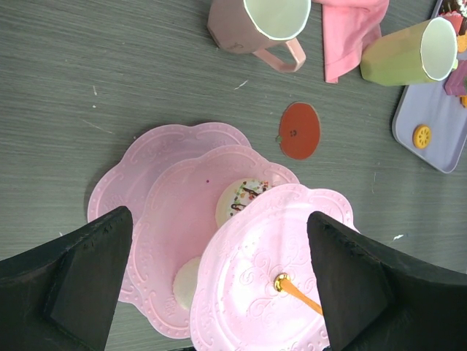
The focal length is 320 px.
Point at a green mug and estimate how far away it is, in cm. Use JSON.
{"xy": [411, 58], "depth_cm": 42.7}
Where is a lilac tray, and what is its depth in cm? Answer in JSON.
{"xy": [428, 107], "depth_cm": 60.4}
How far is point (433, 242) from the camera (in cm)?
67.9
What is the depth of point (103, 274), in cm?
11.2
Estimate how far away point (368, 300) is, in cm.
8.6
